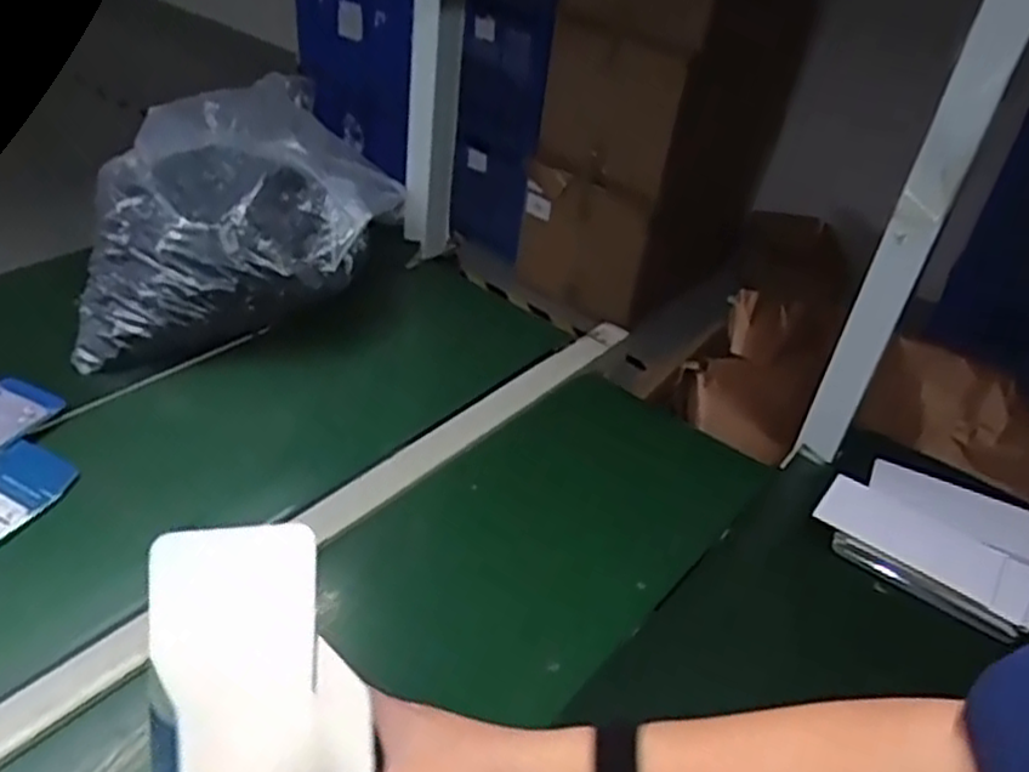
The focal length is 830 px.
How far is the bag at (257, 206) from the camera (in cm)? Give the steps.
Edge pixels: (80, 300), (406, 191)
True span ≈ 39.6 cm
Span in pixels = sqrt((406 - 80)^2 + (300 - 191)^2) = 344 px
Distance = focal length * true span / span in pixels = 830 * 39.6 / 344 = 95.5 cm
